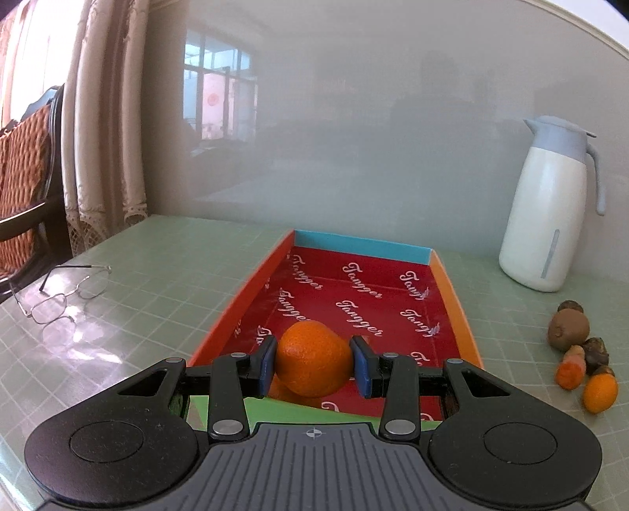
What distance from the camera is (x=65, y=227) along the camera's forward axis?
51.3 centimetres

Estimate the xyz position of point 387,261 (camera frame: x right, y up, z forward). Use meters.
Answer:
(0.087, 0.012, 0.335)

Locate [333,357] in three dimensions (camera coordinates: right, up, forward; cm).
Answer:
(0.9, -3.7, 12.2)

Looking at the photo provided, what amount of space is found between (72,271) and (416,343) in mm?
453

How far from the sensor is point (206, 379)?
91 millimetres

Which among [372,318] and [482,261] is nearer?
[372,318]

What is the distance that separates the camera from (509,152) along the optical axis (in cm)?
39.1

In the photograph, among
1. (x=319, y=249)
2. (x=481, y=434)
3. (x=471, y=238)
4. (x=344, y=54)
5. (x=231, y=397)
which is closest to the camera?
(x=481, y=434)

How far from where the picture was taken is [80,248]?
1.679ft

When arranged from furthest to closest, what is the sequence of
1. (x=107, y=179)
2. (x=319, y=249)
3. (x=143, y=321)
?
(x=107, y=179)
(x=319, y=249)
(x=143, y=321)

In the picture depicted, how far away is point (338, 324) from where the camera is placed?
0.276 metres

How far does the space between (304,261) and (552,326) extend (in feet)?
0.997

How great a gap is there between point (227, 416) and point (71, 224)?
0.691 m

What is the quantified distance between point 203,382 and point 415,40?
54.4 centimetres

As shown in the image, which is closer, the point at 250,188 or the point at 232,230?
the point at 232,230

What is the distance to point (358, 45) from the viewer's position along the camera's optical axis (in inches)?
15.11

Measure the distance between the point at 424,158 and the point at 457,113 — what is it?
0.338 feet

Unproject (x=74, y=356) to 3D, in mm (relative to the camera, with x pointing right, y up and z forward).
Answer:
(-216, -76, 191)

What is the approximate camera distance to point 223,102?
479 millimetres

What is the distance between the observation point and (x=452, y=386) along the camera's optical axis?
7.7 cm

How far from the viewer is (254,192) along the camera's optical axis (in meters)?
0.541

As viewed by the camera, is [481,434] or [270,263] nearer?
[481,434]

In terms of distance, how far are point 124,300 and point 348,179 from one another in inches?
15.55
